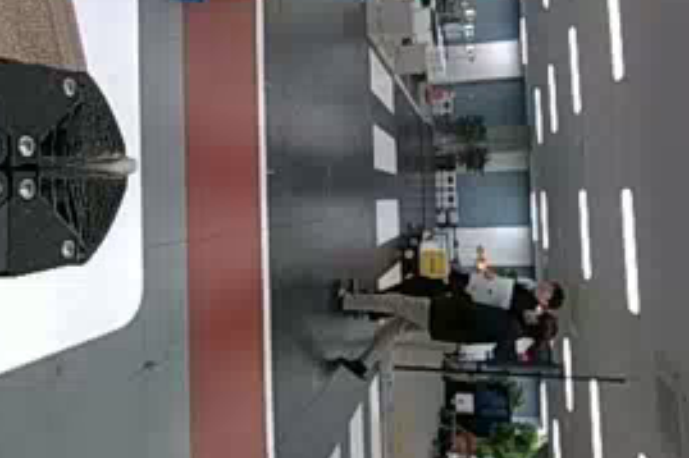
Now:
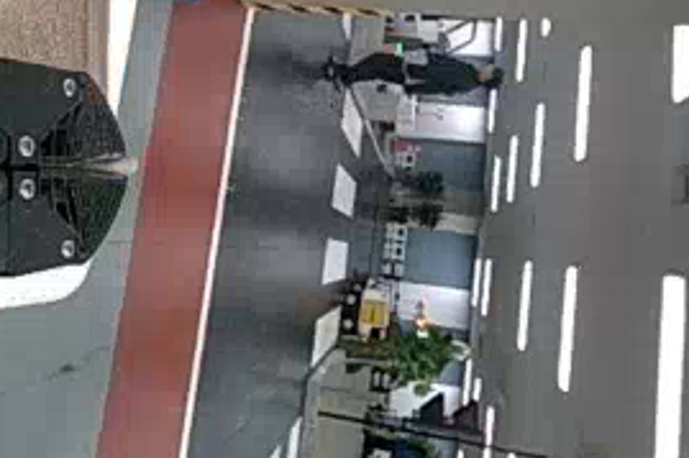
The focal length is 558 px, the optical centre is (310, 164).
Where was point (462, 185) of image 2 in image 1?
[504, 123]
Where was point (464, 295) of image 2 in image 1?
[524, 231]
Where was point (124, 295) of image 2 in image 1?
[188, 289]
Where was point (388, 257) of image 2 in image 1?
[440, 206]
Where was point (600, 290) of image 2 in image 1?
[657, 209]
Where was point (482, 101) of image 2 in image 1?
[513, 33]
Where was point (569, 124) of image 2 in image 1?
[604, 44]
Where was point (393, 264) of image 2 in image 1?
[447, 212]
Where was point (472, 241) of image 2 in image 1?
[525, 177]
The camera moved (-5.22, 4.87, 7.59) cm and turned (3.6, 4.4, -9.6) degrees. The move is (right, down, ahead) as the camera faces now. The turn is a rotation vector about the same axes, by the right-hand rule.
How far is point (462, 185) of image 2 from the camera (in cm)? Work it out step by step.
Match in image 1: (504, 123)
Lens distortion: small
With the camera's turn undone = (504, 123) rotated by (-3.6, -4.4, 9.6) degrees = (458, 187)
Parallax in x = 458 − 462 = -4 px, too small to triangulate
Estimated depth ≈ 1397.5 cm
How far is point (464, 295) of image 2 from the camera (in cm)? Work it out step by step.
Match in image 1: (524, 231)
Lens distortion: small
With the camera's turn undone = (524, 231) rotated by (-3.6, -4.4, 9.6) degrees = (462, 295)
Parallax in x = 462 − 464 = -2 px, too small to triangulate
Estimated depth ≈ 1366.9 cm
